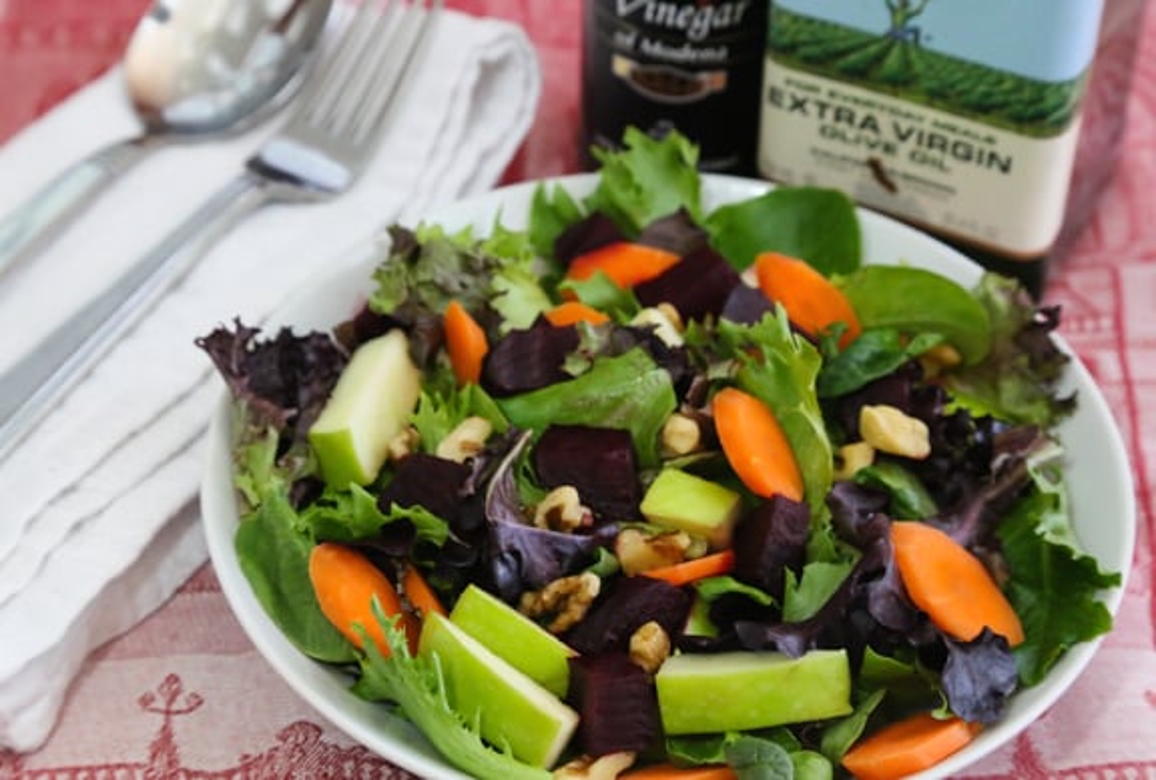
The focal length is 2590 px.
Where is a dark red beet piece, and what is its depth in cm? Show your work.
Pixel: (631, 614)
Endpoints: (566, 642), (687, 592)
Size in pixels = √((687 − 566)² + (642 − 592)²) = 131 px
Real size ≈ 3.3 cm
Depth = focal length × real size ÷ size in pixels = 2590 × 3.3 ÷ 131 = 65.2 cm
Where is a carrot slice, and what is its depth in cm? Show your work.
Pixel: (952, 584)
Endpoints: (892, 526), (1016, 644)
Size in pixels = √((1016 − 892)² + (644 − 526)²) = 171 px
Real size ≈ 4.4 cm
Depth = focal length × real size ÷ size in pixels = 2590 × 4.4 ÷ 171 = 66.6 cm
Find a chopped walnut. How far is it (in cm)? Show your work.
Pixel: (562, 600)
Endpoints: (524, 614), (601, 584)
Size in pixels = √((601 − 524)² + (614 − 584)²) = 83 px
Real size ≈ 2.1 cm
Depth = focal length × real size ÷ size in pixels = 2590 × 2.1 ÷ 83 = 65.5 cm
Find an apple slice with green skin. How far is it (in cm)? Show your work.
Pixel: (751, 690)
Endpoints: (659, 696), (849, 682)
Size in pixels = √((849 − 659)² + (696 − 682)²) = 191 px
Real size ≈ 4.7 cm
Depth = focal length × real size ÷ size in pixels = 2590 × 4.7 ÷ 191 = 63.7 cm
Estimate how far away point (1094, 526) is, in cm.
69.9
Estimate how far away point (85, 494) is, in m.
0.73
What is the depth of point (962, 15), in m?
0.78
